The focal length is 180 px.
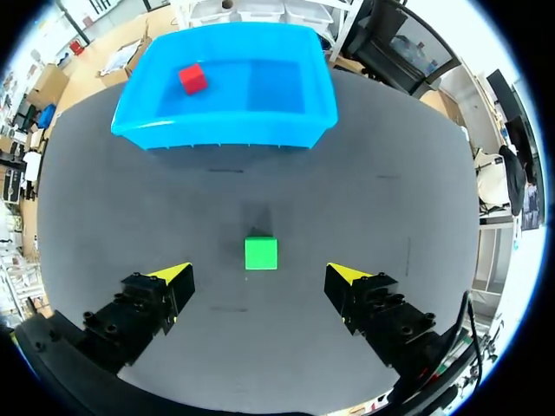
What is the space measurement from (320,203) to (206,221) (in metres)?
0.126

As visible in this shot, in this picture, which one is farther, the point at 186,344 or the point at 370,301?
the point at 186,344

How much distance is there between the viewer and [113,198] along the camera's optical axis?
18.5 centimetres

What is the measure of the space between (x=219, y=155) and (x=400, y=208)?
24.4cm

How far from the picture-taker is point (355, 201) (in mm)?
201

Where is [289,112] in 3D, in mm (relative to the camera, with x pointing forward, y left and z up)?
(206, -27, 111)

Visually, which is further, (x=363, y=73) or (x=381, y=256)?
(x=363, y=73)

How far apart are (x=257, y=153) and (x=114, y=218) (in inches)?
8.24

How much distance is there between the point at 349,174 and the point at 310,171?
0.165ft

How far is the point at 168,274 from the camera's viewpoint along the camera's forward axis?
7.5 cm

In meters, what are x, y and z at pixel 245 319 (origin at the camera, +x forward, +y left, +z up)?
(0.180, 0.024, -0.136)

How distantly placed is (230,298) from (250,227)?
0.085 m

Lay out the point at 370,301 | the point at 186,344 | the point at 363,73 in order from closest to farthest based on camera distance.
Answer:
the point at 370,301
the point at 186,344
the point at 363,73

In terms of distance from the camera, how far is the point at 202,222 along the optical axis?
190 millimetres

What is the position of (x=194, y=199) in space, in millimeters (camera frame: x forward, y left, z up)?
(192, 80, 3)

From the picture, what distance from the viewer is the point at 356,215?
20.0 cm

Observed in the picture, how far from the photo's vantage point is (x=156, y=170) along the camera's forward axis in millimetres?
193

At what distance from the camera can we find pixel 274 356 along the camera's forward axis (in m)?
0.175

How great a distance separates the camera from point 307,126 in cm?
15.0

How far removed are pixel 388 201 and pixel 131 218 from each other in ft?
1.091

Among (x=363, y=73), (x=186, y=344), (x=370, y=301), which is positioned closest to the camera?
(x=370, y=301)

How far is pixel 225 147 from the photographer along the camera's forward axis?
0.656 ft

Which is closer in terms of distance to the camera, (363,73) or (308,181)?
(308,181)
